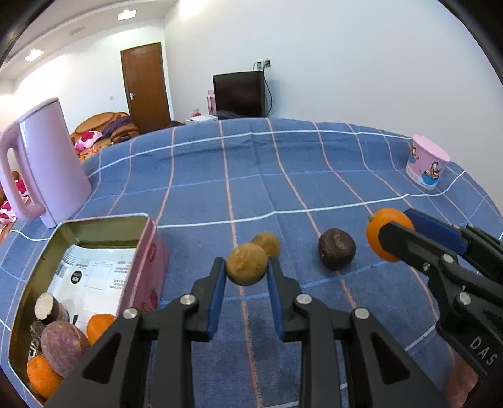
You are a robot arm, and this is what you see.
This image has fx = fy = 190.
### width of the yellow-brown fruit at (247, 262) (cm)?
2.4 cm.

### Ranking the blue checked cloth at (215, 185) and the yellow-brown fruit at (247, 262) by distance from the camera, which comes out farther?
The blue checked cloth.

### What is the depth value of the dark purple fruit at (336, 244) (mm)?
154 mm.

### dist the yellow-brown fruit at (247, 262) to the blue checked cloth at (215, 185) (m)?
0.181 m.

